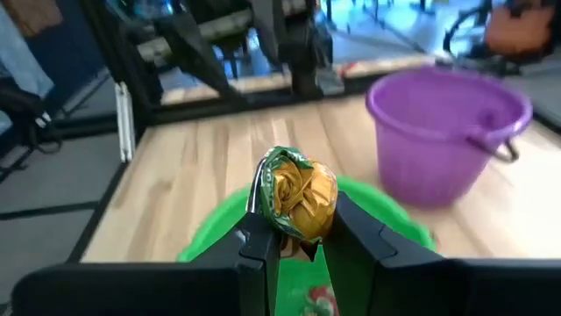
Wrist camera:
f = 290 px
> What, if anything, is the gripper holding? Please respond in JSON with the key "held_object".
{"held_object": "small item in shiny gold and green wrapping"}
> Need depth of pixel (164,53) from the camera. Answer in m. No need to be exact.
0.27 m
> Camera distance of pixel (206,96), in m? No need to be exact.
0.70 m
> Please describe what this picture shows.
A robot gripper's dark fingers hold a small item in shiny gold and green wrapping above a green container on a wooden table, with a purple bucket standing nearby.
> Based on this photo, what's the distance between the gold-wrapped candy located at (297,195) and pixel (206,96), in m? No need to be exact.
0.66 m
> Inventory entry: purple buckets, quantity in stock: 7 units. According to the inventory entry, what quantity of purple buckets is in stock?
The entry lists 7 units in stock.
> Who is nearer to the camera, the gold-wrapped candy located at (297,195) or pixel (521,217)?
the gold-wrapped candy located at (297,195)
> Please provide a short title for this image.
Gripper Lifting a Foil-Wrapped Item
